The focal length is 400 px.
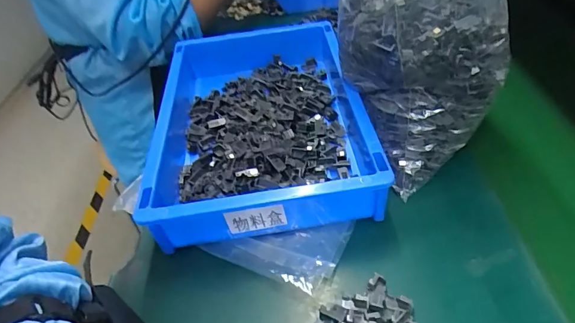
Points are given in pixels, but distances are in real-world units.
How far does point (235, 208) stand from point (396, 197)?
0.161m

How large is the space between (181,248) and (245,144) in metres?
0.119

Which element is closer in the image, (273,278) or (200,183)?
(273,278)

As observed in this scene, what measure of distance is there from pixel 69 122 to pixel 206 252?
1206 millimetres

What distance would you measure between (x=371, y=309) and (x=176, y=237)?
6.76 inches

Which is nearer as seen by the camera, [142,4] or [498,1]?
[498,1]

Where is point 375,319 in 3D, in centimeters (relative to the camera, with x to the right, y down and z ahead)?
(6.5, 11.7, 29.4)

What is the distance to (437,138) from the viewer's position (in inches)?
14.67

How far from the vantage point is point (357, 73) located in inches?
14.94

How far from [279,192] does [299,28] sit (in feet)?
0.956

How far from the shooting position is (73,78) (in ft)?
2.593

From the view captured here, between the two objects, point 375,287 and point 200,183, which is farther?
point 200,183

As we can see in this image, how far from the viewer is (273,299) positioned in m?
0.328

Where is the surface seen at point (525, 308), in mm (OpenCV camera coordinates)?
(179, 111, 293)

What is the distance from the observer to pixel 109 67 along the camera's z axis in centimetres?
74.0

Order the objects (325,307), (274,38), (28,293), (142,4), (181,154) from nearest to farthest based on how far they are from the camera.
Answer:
(28,293), (325,307), (181,154), (274,38), (142,4)

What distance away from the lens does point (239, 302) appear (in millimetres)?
332

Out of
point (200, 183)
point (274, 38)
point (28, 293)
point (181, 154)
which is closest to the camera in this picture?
point (28, 293)

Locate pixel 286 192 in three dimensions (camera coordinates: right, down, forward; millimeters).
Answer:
(0, 24, 313)

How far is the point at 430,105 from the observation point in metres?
0.358

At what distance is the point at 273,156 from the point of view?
386mm

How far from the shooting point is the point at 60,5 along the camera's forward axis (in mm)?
638

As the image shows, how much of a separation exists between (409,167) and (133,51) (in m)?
0.470
